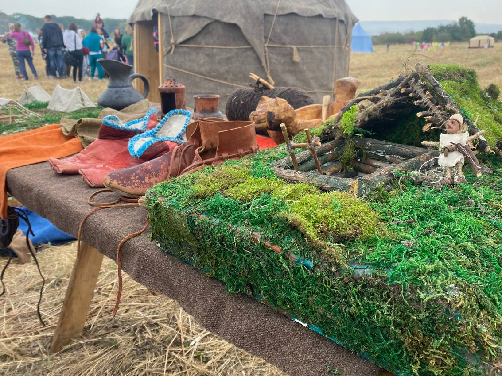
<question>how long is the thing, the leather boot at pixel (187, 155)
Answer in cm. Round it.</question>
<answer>31 cm</answer>
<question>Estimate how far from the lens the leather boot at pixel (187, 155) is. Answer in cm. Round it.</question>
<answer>110 cm</answer>
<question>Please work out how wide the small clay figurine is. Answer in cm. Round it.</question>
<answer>8 cm</answer>
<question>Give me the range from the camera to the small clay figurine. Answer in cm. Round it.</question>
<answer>85 cm</answer>
